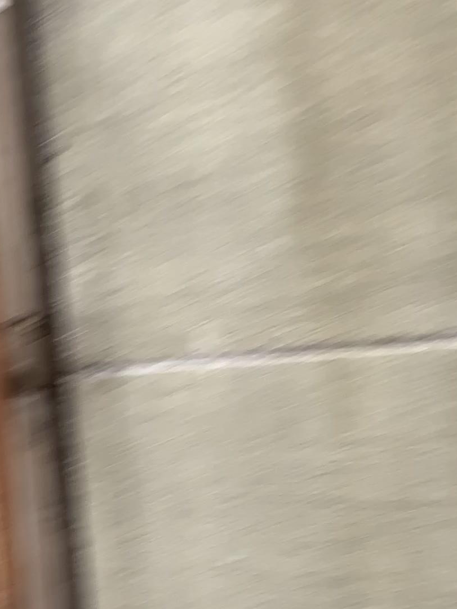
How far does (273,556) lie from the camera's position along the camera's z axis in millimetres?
843

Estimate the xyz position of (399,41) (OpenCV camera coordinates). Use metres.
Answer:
(0.15, -0.22, 0.80)

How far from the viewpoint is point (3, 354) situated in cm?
100

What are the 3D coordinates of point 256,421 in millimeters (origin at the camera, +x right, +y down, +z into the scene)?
(26, 111, 853)

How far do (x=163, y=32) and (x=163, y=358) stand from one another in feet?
1.03

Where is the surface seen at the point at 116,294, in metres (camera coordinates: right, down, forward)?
(-0.11, -0.01, 0.92)

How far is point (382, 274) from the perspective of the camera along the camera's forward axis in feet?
2.63

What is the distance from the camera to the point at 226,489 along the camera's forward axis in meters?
0.86

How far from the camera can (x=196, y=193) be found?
0.88 metres

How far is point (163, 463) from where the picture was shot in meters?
0.90

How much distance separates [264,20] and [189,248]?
22 centimetres

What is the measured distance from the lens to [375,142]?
0.81 meters

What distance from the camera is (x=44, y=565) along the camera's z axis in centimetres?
100

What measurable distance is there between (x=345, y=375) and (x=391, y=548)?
159mm

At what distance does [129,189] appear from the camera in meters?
0.91
